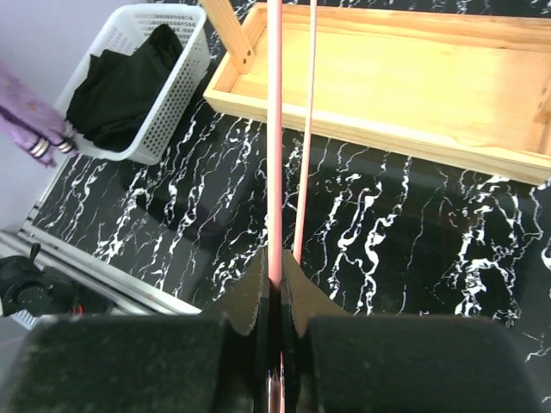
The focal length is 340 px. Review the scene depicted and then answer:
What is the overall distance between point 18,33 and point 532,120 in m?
0.972

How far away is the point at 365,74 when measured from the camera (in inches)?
23.70

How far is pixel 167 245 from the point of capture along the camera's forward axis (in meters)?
0.610

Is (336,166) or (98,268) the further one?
(98,268)

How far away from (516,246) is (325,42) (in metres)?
0.487

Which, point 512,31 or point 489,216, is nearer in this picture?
point 489,216

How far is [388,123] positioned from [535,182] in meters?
0.224

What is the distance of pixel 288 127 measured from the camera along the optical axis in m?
0.617

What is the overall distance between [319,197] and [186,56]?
0.362 m

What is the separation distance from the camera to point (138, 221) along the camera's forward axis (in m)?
0.651

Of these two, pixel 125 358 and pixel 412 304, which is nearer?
pixel 125 358

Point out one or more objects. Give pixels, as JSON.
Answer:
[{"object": "pink wire hanger", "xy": [274, 129]}]

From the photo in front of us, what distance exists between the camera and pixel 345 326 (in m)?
0.033

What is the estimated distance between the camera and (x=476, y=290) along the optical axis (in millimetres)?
438

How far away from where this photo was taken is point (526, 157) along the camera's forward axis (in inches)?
16.75

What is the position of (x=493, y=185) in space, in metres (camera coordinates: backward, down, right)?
(-0.476, -0.035, 0.306)

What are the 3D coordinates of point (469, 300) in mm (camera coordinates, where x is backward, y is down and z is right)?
(-436, 118, 249)

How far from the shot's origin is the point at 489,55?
0.541 meters
